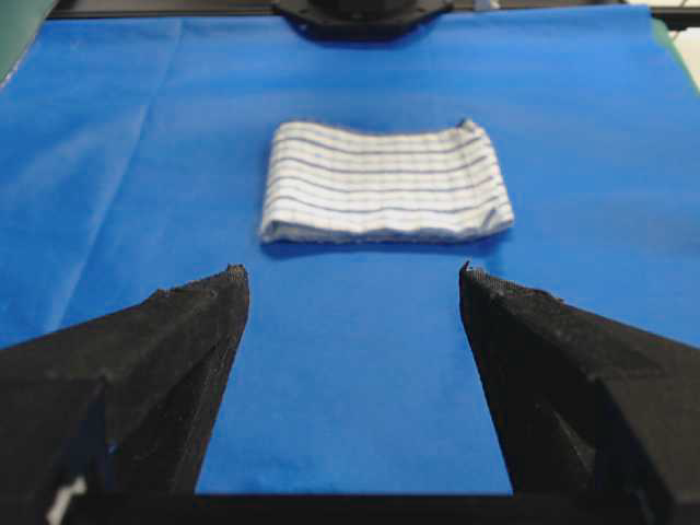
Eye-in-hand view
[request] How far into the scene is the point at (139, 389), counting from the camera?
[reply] 9.8 cm
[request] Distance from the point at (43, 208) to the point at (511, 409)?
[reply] 48.4 cm
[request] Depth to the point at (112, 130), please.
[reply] 61.7 cm
